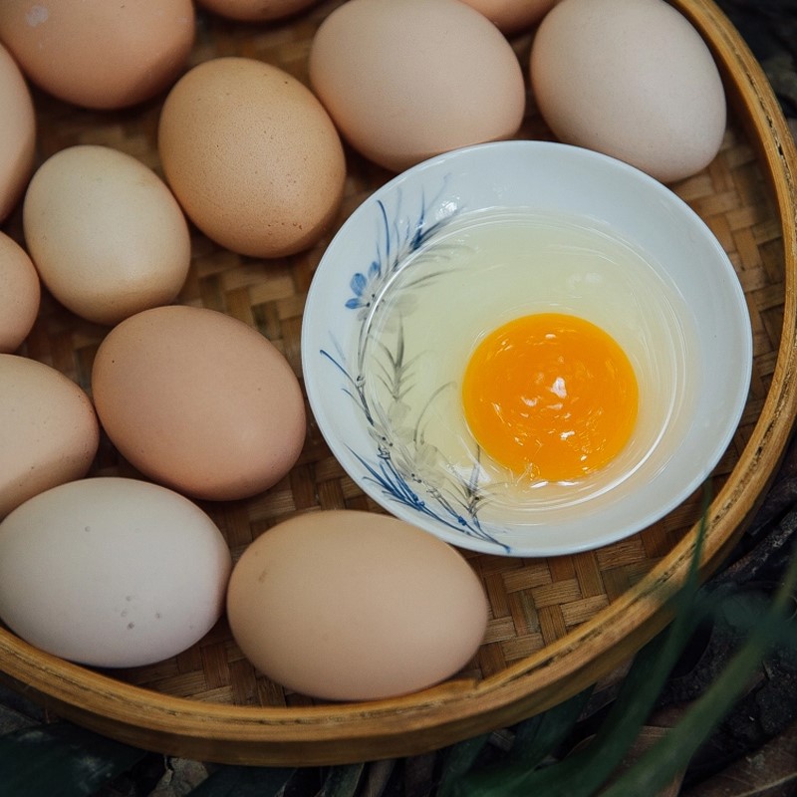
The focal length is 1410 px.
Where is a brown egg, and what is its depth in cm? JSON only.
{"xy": [355, 606], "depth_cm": 27.9}
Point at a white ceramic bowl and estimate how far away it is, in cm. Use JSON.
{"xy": [505, 273], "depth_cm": 33.0}
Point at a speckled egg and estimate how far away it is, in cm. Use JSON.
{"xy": [252, 155], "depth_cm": 31.4}
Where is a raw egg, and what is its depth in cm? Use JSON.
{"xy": [526, 358], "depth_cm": 31.8}
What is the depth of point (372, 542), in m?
0.286
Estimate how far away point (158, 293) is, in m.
0.321
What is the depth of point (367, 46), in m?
0.319
